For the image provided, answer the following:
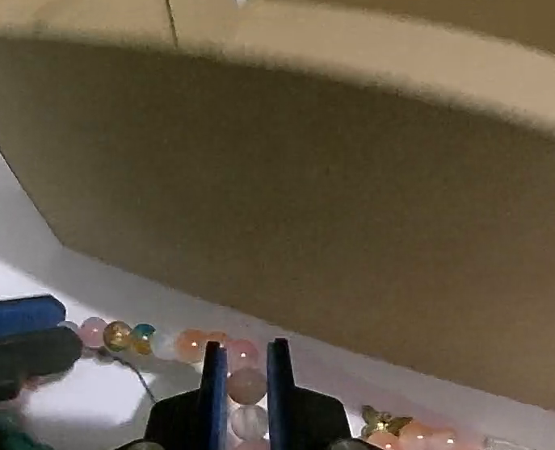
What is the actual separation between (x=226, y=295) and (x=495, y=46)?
0.22 m

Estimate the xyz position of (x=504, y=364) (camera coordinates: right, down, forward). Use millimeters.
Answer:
(70, 42, 137)

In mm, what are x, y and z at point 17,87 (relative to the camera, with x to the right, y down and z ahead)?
(-75, -41, 127)

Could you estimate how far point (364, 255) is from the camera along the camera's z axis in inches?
4.93

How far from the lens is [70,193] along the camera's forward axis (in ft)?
0.54

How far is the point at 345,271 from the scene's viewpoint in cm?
13.4

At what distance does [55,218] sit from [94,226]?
2.4 cm

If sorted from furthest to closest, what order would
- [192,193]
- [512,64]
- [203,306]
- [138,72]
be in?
[512,64] > [203,306] > [192,193] > [138,72]

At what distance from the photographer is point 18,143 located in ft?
0.50

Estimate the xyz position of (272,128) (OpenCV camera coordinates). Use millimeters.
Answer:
(-1, -20, 104)

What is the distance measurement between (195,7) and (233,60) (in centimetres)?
20.7

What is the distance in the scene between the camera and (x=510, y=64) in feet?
0.84

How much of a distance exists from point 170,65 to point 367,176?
0.157 ft

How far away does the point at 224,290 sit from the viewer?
0.17m

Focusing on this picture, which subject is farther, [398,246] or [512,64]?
[512,64]

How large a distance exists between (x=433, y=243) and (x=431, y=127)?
34 millimetres

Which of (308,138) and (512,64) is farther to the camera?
(512,64)

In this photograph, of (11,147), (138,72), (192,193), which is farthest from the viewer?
(11,147)

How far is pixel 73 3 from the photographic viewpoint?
19.0 centimetres

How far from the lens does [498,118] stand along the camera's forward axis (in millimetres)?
80

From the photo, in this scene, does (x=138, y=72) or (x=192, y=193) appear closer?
(x=138, y=72)

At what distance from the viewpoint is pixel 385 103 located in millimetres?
88
